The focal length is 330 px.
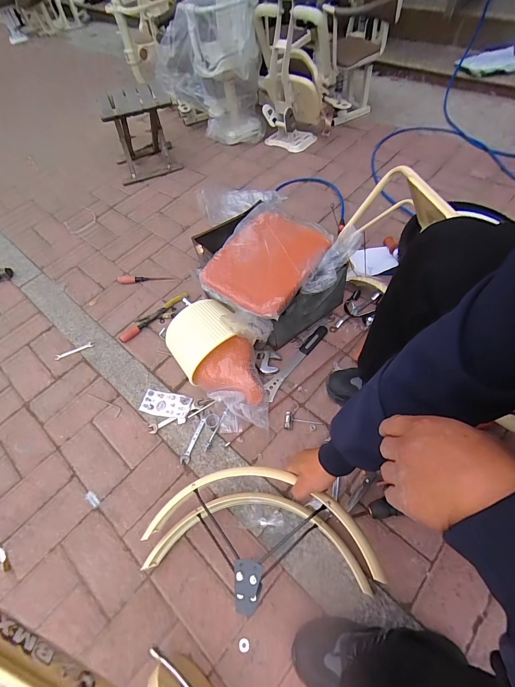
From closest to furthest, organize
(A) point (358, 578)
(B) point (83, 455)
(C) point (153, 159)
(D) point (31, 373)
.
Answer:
1. (A) point (358, 578)
2. (B) point (83, 455)
3. (D) point (31, 373)
4. (C) point (153, 159)

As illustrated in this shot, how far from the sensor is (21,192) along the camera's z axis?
4.752 feet

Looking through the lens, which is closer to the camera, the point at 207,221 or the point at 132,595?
the point at 132,595

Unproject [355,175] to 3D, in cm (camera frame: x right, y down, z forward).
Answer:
(40.0, -68.2, 133.0)

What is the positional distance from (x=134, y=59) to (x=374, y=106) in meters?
1.142

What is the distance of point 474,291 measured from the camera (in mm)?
352

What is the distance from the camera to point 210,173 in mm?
1454

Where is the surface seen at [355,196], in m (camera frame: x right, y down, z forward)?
(0.383, -0.569, 1.268)

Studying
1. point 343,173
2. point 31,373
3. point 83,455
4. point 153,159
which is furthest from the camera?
point 153,159

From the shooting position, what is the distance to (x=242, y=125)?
5.026ft

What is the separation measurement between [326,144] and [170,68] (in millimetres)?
730

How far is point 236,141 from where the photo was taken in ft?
5.076

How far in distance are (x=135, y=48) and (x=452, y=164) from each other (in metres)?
1.468

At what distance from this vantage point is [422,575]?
2.070 feet

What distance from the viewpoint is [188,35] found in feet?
3.922

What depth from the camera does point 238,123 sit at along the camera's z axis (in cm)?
151.9

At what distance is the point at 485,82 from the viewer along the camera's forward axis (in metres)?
1.355

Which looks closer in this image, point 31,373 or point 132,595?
point 132,595

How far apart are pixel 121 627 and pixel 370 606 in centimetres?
47.6

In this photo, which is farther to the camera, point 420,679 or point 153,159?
point 153,159

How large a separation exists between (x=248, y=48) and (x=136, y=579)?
180.5cm

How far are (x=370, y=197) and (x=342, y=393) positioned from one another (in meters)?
0.524

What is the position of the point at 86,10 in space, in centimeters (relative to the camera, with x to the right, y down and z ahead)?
(-99.3, -193.2, 189.3)
